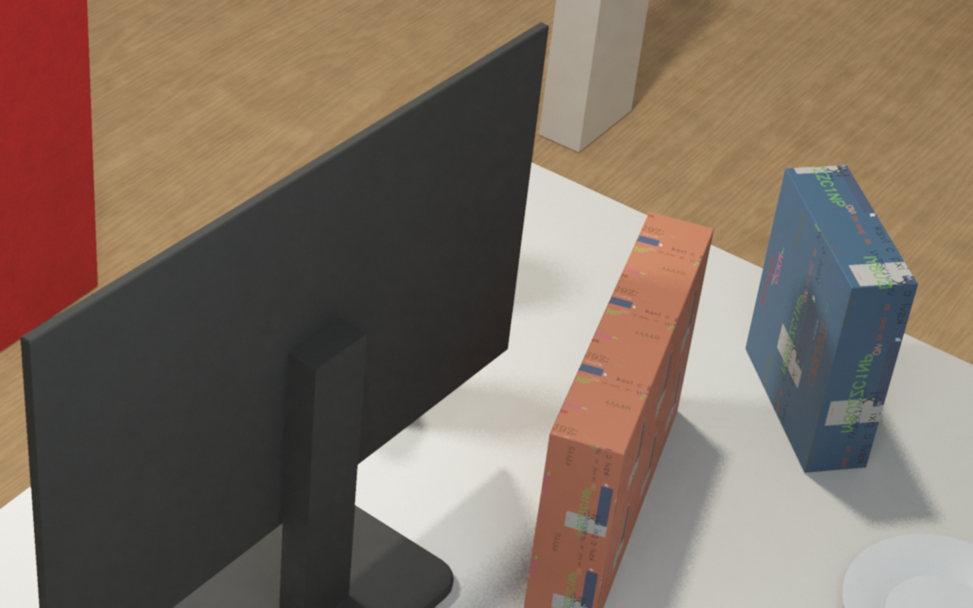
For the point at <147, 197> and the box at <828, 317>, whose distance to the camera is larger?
the point at <147, 197>

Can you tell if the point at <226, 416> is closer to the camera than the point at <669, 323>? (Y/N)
Y

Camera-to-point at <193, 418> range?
roughly 4.4 ft

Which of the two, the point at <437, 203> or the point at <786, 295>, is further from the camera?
the point at <786, 295>

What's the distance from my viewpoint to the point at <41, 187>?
roughly 9.3 ft

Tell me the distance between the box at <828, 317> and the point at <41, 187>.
roughly 4.8 ft

